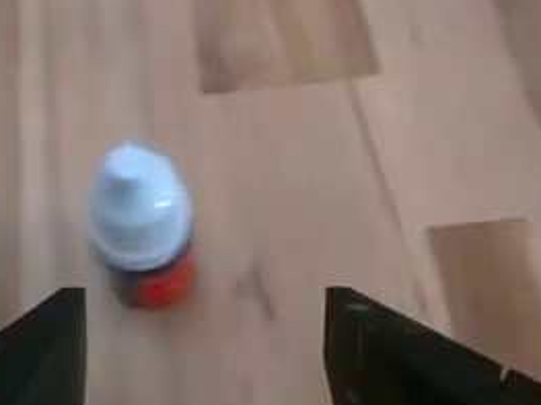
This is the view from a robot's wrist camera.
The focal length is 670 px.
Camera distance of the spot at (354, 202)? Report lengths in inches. 6.0 inches
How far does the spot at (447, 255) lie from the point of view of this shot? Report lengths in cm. 15.0 centimeters
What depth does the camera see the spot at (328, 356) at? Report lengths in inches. 4.1 inches
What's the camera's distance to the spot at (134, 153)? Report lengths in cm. 10.4 centimeters
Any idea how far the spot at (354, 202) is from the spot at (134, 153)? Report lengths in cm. 6.3 centimeters
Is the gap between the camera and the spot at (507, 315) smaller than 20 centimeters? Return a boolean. True
